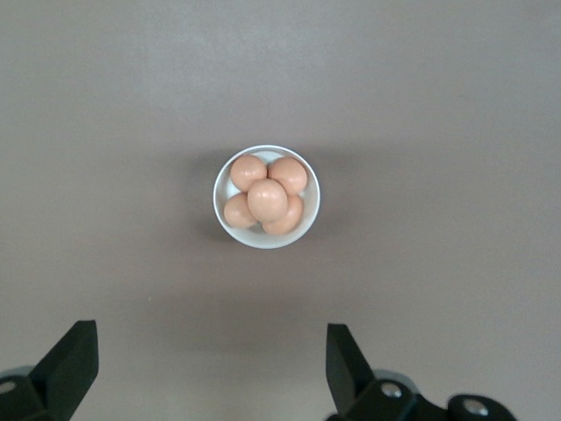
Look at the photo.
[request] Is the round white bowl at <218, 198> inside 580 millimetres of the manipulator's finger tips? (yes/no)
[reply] Yes.
